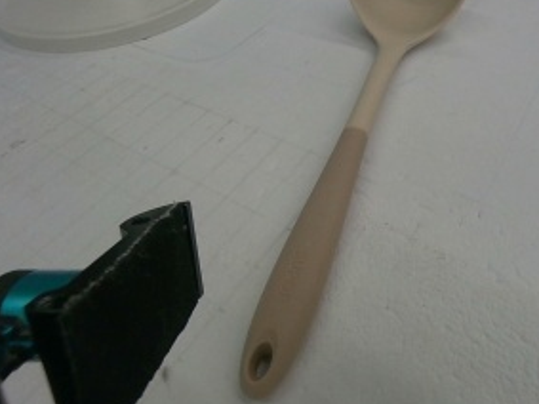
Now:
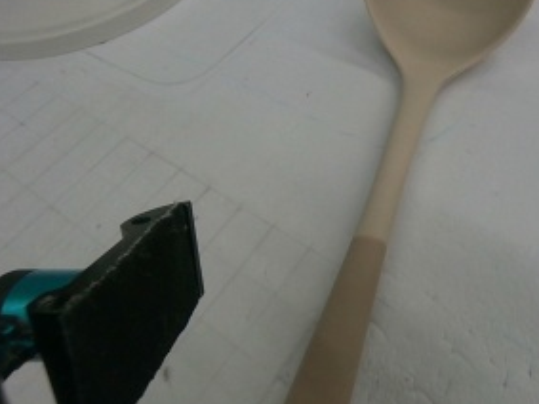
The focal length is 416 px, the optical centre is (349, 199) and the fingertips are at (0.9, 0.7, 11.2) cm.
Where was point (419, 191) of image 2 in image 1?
[391, 115]
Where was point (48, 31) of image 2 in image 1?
[104, 29]
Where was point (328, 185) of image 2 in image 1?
[322, 114]
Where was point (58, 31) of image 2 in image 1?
[111, 28]
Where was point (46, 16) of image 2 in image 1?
[102, 20]
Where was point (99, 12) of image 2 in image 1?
[142, 15]
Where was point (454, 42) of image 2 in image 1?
[415, 22]
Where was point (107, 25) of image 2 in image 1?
[148, 25]
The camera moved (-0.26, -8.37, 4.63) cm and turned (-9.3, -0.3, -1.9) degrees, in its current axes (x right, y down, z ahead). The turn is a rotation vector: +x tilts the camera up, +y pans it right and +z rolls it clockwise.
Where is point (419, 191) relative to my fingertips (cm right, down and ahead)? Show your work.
In image 1: (391, 115)
Lens distortion: small
Without the rotation = (391, 115) rotated by (9.3, 0.3, 1.9) degrees = (399, 43)
Disparity in y = 43 − 191 = -148 px
Pixels from centre = 43 − 199 = -156 px
Depth = (focal length × move down − pixels from centre × move ahead) ÷ disparity = (416 × (-8.37) − (-156) × 4.63) ÷ (-148) = (-3481.92 − (-722.28)) ÷ (-148) = -2759.64 ÷ (-148) = 18.6 cm
Right of the camera = (x − centre x) × depth ÷ focal length = (419 − 349) × 18.6 ÷ 416 = 3.1 cm
Down from the camera = (y − centre y) × depth ÷ focal length = (191 − 199) × 18.6 ÷ 416 = -0.4 cm
Offset = (right, down, depth) − fingertips = (3.1, -0.4, 18.6) − (0.9, 0.7, 11.2) = (2.2, -1.1, 7.4) cm
Between the fingers? no
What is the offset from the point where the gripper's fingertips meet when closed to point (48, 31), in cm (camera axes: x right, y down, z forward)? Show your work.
In image 1: (104, 29)
Lens distortion: small
Without the rotation = (104, 29) rotated by (9.3, 0.3, 1.9) degrees = (93, -65)
Disparity in y = -65 − 31 = -96 px
Pixels from centre = -65 − 199 = -264 px
Depth = (focal length × move down − pixels from centre × move ahead) ÷ disparity = (416 × (-8.37) − (-264) × 4.63) ÷ (-96) = (-3481.92 − (-1222.32)) ÷ (-96) = -2259.6 ÷ (-96) = 23.5 cm
Right of the camera ≈ -17.2 cm
Down from the camera ≈ -9.6 cm
Offset = (right, down, depth) − fingertips = (-17.2, -9.6, 23.5) − (0.9, 0.7, 11.2) = (-18.1, -10.3, 12.3) cm
Between the fingers? no
